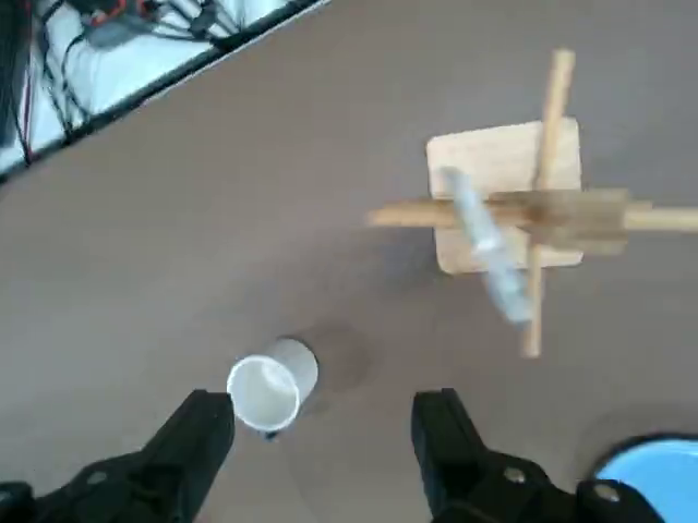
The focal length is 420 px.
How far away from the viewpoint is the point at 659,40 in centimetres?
42.2

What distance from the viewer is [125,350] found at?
653 mm

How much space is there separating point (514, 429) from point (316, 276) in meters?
0.31

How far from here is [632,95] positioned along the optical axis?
1.426 ft

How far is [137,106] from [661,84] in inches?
25.36

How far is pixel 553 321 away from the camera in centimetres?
49.0

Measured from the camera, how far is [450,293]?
51.4cm

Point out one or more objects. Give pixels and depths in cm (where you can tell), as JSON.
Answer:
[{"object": "rack", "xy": [538, 198]}, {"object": "scissors", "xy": [488, 257]}, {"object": "mug", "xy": [272, 387], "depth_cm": 57.9}]

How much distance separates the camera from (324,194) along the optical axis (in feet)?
1.75

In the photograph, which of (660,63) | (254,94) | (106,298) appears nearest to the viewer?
(660,63)

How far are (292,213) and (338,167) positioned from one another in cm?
8.4

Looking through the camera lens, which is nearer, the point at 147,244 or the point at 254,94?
the point at 254,94

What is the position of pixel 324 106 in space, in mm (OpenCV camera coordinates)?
(-34, -197, 517)

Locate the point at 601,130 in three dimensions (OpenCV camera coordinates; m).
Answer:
(0.266, -0.145, 0.446)

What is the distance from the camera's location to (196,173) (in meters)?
0.57

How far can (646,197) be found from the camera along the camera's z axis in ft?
1.46

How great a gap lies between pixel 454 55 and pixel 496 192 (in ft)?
0.53

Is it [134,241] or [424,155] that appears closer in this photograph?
[424,155]
